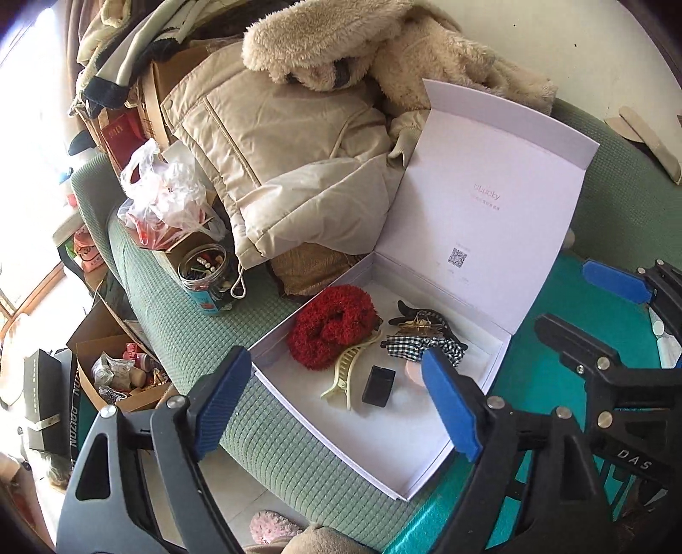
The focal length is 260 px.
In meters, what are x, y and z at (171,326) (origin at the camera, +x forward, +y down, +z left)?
(0.359, 0.084, 0.269)

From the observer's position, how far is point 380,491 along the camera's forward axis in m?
0.20

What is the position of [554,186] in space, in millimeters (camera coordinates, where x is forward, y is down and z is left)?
(219, -105, -258)

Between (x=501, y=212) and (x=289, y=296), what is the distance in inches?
12.19

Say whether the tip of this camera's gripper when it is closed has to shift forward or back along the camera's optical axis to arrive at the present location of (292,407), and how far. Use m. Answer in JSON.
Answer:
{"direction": "forward", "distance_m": 0.095}

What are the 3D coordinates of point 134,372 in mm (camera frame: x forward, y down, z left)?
(517, 266, 548)

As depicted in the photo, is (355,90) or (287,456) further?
(355,90)

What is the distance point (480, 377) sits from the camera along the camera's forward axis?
0.938 ft

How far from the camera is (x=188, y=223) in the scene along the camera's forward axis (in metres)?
0.31

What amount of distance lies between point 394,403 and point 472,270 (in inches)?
7.33

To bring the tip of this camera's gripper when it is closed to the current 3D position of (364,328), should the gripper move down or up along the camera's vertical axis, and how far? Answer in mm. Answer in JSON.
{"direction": "down", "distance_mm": 24}

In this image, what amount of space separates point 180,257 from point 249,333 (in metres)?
0.16

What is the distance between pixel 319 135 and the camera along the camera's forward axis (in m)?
0.31

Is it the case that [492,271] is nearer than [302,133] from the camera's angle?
Yes

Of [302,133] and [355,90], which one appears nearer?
[302,133]

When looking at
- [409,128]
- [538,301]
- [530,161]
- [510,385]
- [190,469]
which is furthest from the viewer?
[538,301]

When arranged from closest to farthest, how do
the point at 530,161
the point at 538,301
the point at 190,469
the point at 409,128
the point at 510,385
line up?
the point at 190,469
the point at 530,161
the point at 510,385
the point at 409,128
the point at 538,301

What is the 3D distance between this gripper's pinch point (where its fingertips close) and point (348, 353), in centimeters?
18.4

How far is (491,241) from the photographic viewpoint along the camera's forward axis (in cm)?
27.6

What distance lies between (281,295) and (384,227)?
0.18 meters

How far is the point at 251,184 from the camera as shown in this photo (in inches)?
12.43

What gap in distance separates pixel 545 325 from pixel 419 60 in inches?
13.98

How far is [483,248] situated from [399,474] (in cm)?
27.8

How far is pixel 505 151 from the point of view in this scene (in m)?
0.25

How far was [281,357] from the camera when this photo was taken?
31.9 centimetres

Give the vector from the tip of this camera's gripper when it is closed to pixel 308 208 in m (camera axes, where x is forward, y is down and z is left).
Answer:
(0.140, -0.105, 0.030)

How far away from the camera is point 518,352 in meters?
0.30
